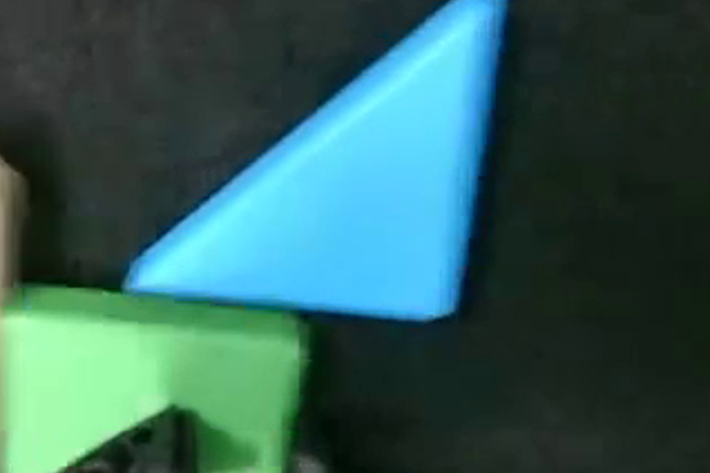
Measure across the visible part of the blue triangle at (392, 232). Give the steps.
True size ≈ 2.6 cm
Edges: (303, 124), (454, 306)
Size in the image = sqrt((454 - 303)^2 + (306 - 124)^2) = 236 px
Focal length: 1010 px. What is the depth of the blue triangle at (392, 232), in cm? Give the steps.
Depth = focal length * true size / size in the image = 1010 * 2.6 / 236 = 11.1 cm
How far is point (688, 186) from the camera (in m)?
0.10
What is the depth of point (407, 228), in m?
0.10
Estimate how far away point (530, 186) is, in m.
0.11
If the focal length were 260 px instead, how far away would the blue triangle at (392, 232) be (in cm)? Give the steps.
Depth = focal length * true size / size in the image = 260 * 2.6 / 236 = 2.9 cm
